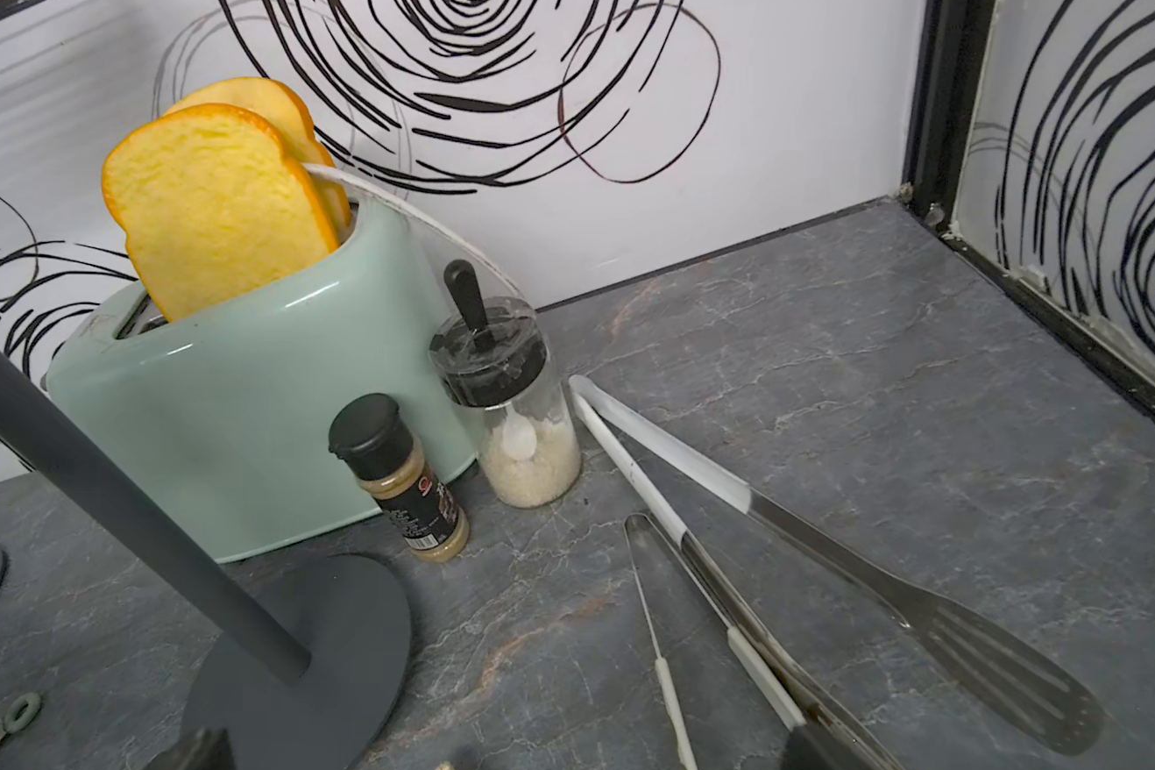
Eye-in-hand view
How wide must the gripper open to fit around the spice jar at [491, 355]?
A: 32 mm B: 57 mm
B

How long is the spice jar at [491, 355] in reality?
A: 148 mm B: 226 mm C: 64 mm D: 97 mm
A

Estimate how far from the lens the spice jar at [491, 355] is.
A: 429 mm B: 306 mm
B

what is distance between the mint-green toaster at [204, 399] and the spice jar at [491, 355]
A: 159 mm B: 260 mm C: 696 mm D: 425 mm
A

